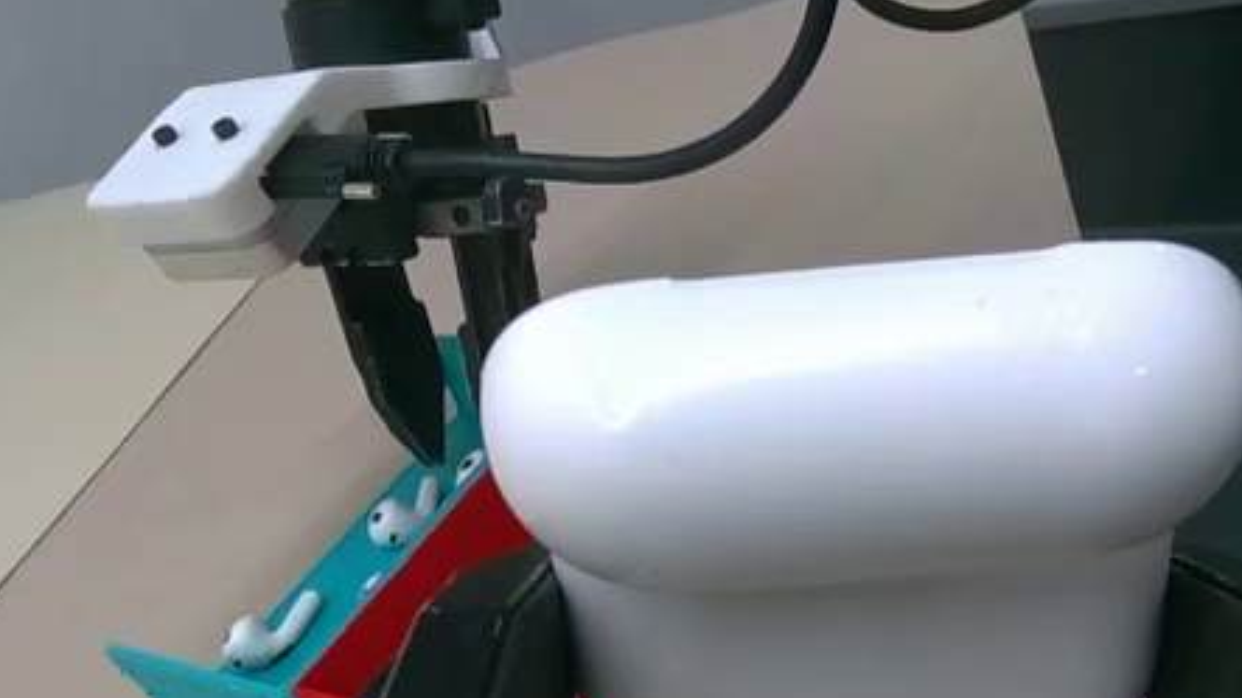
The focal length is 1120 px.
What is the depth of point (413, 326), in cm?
31.9
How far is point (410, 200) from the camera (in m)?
0.271
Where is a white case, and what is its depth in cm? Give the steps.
Position in the image: (856, 514)
Edge pixels: (553, 552), (1207, 496)
Apparent span = √((1207 − 553)² + (552 − 496)²) = 656 px
True span ≈ 4.4 cm
Depth = focal length × true span / apparent span = 1120 × 4.4 / 656 = 7.5 cm
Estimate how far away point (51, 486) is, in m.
0.429
